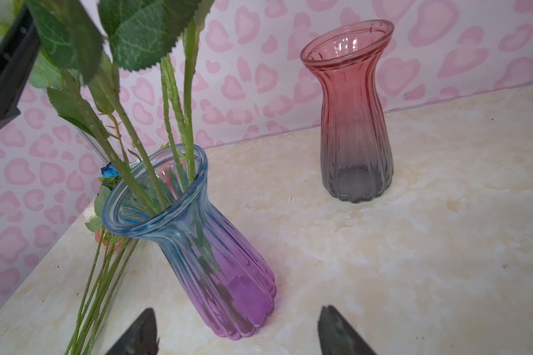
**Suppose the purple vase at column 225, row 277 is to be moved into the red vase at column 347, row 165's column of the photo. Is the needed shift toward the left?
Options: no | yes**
no

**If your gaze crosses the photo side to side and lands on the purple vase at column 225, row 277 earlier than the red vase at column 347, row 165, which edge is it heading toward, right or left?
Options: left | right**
right

